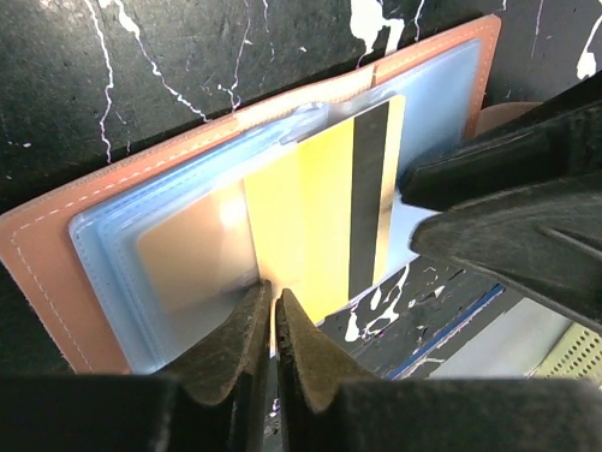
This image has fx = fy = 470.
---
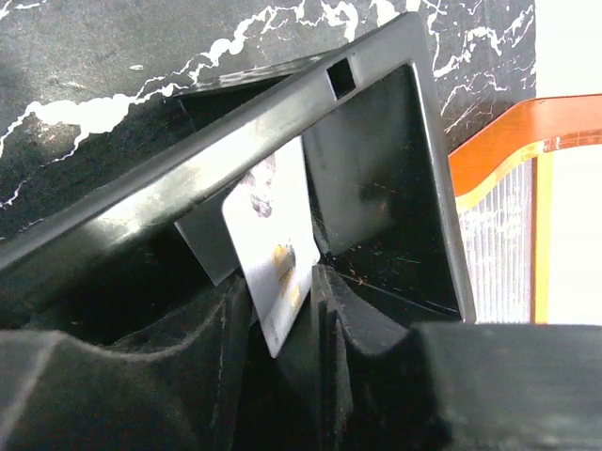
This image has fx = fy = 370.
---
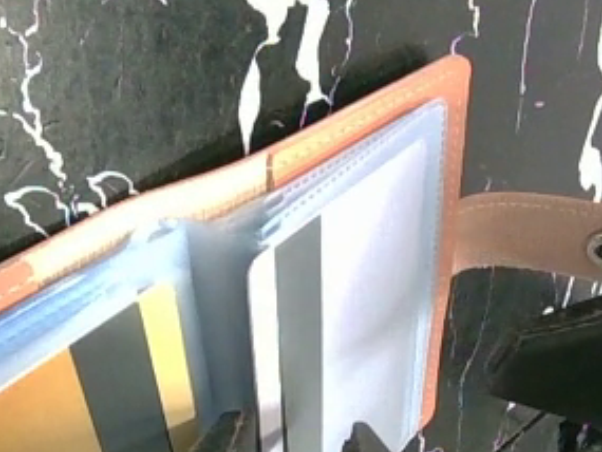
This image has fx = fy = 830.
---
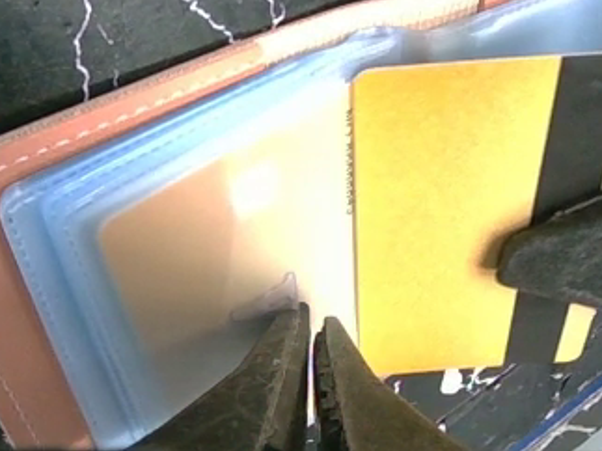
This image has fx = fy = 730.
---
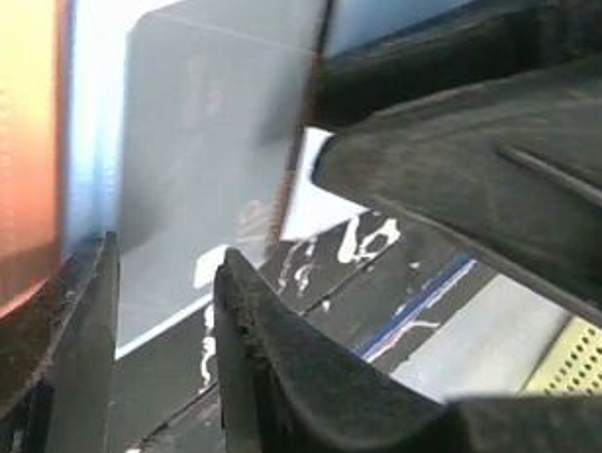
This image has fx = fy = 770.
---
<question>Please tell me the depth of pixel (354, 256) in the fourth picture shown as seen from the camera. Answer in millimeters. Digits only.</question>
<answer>150</answer>
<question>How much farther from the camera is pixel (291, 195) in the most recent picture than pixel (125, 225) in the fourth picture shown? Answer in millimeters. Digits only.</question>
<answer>83</answer>
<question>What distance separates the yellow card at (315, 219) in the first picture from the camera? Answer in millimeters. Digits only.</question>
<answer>145</answer>
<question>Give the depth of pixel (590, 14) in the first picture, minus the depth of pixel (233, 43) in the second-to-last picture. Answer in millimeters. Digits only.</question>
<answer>90</answer>
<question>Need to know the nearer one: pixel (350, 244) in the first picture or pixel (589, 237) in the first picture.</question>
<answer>pixel (589, 237) in the first picture</answer>
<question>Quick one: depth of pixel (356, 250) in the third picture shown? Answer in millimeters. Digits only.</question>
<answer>153</answer>
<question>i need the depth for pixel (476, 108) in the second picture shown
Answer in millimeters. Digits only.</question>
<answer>274</answer>
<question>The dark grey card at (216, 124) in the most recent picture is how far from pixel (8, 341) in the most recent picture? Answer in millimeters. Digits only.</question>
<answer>72</answer>
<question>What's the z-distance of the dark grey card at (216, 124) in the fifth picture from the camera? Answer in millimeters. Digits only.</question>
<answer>150</answer>
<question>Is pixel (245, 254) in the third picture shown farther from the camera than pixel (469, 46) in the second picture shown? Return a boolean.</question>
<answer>False</answer>
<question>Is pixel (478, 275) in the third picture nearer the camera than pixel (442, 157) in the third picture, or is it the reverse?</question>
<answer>pixel (442, 157) in the third picture</answer>
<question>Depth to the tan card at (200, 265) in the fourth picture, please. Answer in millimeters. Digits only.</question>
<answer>124</answer>
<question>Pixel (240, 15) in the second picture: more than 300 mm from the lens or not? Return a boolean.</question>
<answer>False</answer>
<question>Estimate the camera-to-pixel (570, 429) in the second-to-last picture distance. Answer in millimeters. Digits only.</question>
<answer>334</answer>
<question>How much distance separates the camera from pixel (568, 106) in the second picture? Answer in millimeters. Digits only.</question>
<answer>277</answer>
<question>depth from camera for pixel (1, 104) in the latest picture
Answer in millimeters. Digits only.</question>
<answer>110</answer>
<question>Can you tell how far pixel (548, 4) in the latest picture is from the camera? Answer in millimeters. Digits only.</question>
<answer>170</answer>
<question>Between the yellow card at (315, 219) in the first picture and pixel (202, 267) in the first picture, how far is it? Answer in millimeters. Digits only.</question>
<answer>39</answer>
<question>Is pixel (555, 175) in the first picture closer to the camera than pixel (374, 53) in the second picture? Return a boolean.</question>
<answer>False</answer>
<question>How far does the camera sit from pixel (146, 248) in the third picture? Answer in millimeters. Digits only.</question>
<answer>125</answer>
